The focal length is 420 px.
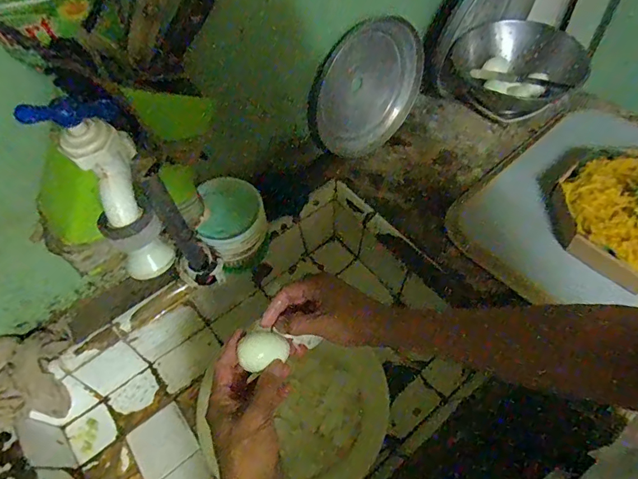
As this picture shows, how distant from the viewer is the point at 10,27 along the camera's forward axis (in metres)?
0.31

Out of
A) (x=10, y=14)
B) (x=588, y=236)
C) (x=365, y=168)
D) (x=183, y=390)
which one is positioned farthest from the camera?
(x=365, y=168)

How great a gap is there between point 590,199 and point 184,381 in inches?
27.07

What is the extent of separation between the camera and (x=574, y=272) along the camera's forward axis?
0.59 m

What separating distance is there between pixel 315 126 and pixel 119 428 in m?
0.57

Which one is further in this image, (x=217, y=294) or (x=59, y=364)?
(x=217, y=294)

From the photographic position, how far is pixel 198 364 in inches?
27.50

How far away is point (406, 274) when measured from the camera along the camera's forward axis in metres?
0.68

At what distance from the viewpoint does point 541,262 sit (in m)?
0.62

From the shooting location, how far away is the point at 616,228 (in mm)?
577

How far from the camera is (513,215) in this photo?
675 mm

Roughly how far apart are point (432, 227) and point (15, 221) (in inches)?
24.04

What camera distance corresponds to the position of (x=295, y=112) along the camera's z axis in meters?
0.71

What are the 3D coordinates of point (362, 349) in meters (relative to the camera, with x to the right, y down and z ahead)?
(0.067, 0.168, 0.639)

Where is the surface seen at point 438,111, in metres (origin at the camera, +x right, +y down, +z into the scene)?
(0.237, -0.252, 0.820)

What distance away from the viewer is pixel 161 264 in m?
0.33

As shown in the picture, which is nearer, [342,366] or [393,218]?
[342,366]

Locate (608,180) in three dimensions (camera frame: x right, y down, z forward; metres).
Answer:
(0.437, -0.090, 0.622)

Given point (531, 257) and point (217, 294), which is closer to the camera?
point (531, 257)

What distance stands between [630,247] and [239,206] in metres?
0.55

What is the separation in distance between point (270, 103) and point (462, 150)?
36.0cm

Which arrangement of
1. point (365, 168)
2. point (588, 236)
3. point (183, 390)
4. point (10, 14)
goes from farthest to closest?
point (365, 168) → point (183, 390) → point (588, 236) → point (10, 14)

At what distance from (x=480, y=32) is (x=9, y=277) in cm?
86.8
